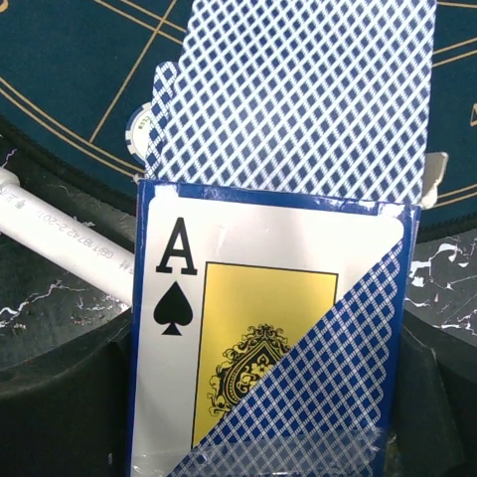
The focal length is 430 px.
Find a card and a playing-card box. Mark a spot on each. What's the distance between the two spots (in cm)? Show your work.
Card: at (253, 257), depth ≈ 10.1 cm
Playing-card box: at (268, 292), depth ≈ 10.1 cm
Difference in the image plane ≈ 0.9 cm
Depth difference = 10.1 - 10.1 = 0.0 cm
Distance = √(difference in the image plane² + depth difference²) = √(0.9² + 0.0²) = 0.9 cm
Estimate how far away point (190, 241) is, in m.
0.100
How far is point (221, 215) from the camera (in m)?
0.100
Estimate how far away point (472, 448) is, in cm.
6.6
